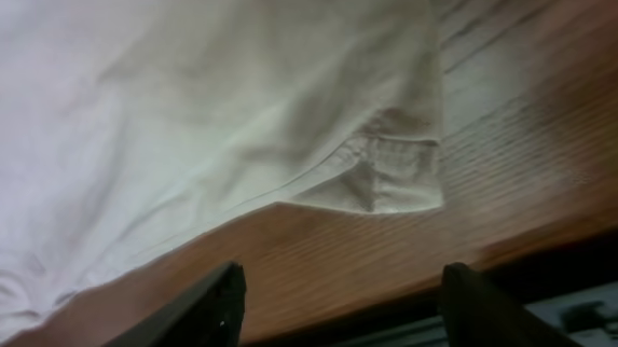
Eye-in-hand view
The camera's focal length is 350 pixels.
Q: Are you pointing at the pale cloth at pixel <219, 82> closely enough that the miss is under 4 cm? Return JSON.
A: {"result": false}
